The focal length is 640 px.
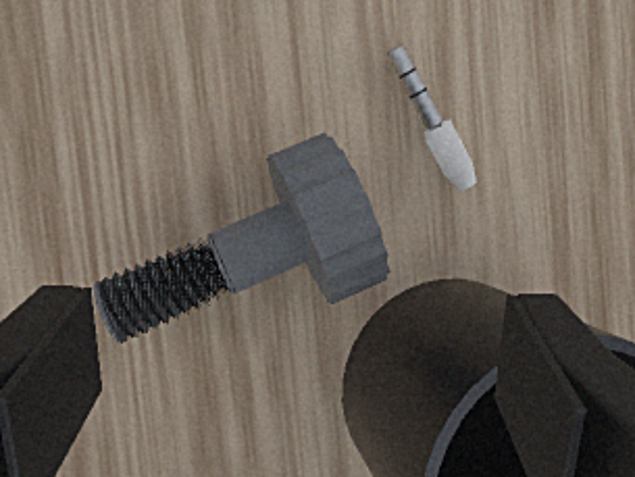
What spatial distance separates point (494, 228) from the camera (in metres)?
0.229

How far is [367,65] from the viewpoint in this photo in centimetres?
21.5

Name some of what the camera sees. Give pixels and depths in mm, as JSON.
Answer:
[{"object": "bolt", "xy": [263, 246], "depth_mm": 181}, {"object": "mug", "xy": [481, 473], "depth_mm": 233}, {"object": "plug", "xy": [434, 123], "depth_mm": 213}]

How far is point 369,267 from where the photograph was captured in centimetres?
18.0

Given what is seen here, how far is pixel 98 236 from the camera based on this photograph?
0.671ft

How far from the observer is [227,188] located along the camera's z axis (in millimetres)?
210

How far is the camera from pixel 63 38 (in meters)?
0.196

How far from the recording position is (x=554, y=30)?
0.226 meters

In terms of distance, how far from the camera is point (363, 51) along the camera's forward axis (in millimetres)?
214

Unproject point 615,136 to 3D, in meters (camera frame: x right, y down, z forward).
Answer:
(0.109, -0.037, 0.234)
